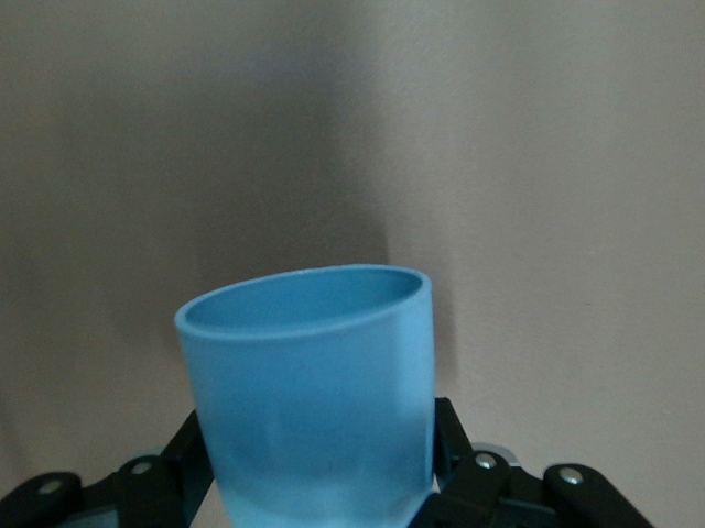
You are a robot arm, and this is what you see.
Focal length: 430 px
The cup near <314, 374> is at a depth of 10.1 cm.
The cup near <314, 374> and point <219, 275> are 9.5 cm apart.
Looking through the camera, point <666, 494> is about 18.5 cm away.
Point <145, 408> appears at a camera distance of 18.0 cm.
distance from point <143, 290> to point <682, 112> is roughly 23.7 cm
In camera coordinates, point <682, 112> has a depth of 17.5 cm.
The estimated depth of point <219, 275> from the camera is 18.1 cm.
From the lens, point <171, 141> is about 17.8 cm away.
